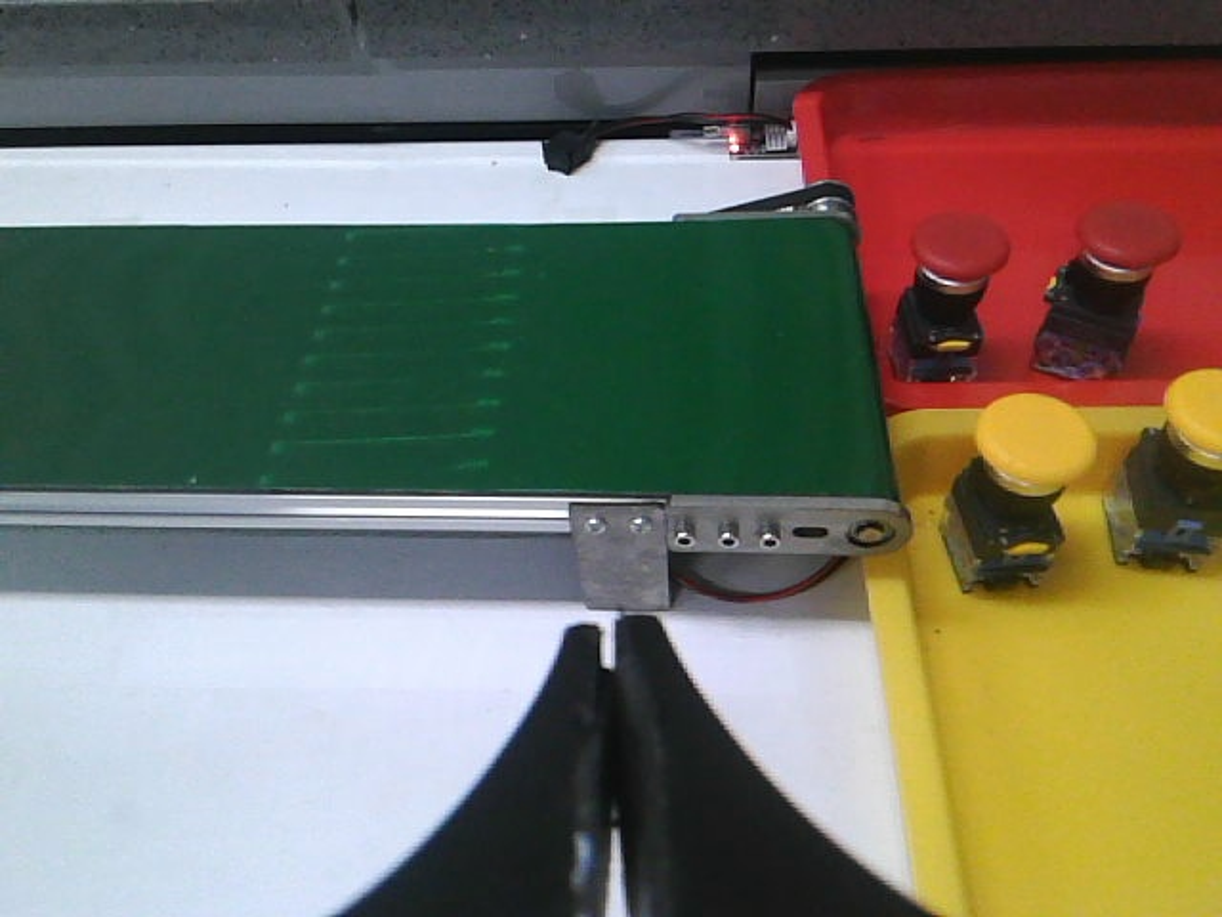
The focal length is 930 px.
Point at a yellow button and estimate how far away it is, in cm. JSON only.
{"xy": [1033, 438], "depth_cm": 30.7}
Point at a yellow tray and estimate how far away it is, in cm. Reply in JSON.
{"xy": [1058, 705], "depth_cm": 32.5}
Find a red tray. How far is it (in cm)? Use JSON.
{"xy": [1028, 144], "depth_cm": 53.7}
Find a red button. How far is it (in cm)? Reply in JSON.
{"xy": [957, 247], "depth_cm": 37.1}
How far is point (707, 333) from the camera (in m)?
0.363
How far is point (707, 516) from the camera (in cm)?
31.2
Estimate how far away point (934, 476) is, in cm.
38.3
